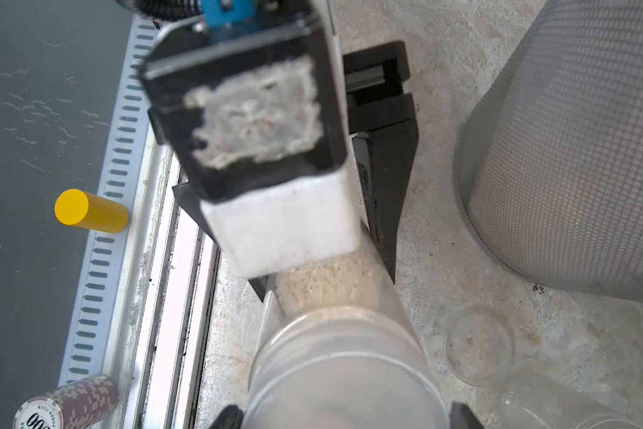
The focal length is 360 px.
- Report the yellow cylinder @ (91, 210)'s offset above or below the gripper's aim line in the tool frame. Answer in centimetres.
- down 5.3 cm
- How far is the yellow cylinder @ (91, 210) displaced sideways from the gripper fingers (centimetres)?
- left 22.2 cm
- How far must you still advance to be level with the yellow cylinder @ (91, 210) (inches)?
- 8.9 in
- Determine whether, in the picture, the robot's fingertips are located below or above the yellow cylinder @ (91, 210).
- below
